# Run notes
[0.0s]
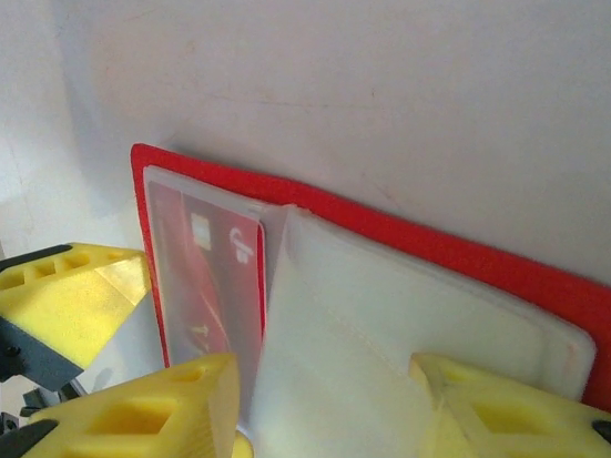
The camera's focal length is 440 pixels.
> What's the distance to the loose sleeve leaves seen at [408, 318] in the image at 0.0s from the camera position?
3.7 inches
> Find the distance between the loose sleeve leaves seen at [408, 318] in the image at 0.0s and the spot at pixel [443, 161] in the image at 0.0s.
1.4 inches
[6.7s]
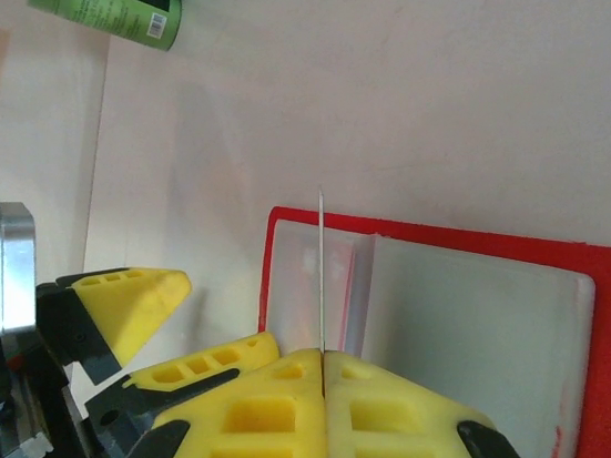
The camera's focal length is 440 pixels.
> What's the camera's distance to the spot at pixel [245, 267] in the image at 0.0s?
5.0 inches
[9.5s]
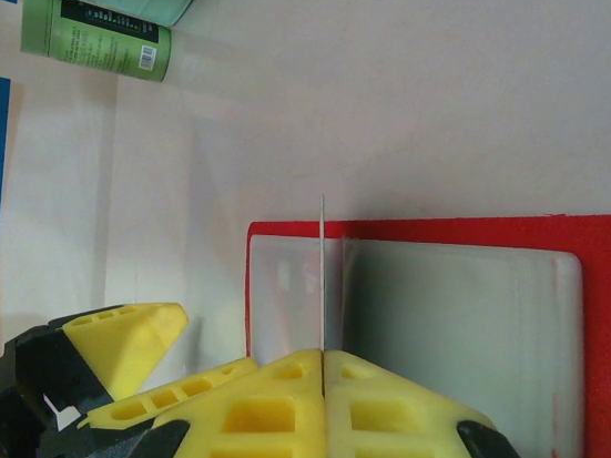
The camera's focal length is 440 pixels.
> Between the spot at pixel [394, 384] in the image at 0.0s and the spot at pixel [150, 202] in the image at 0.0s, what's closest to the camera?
the spot at pixel [394, 384] in the image at 0.0s
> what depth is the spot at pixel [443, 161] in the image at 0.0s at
3.3 inches
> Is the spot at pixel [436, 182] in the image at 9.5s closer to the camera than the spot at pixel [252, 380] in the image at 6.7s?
no
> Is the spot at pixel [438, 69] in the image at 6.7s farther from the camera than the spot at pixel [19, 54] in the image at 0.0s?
no
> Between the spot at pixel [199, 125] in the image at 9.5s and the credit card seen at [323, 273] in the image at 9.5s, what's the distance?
7.6 inches
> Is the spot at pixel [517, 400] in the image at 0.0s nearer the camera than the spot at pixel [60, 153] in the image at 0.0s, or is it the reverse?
the spot at pixel [517, 400] in the image at 0.0s
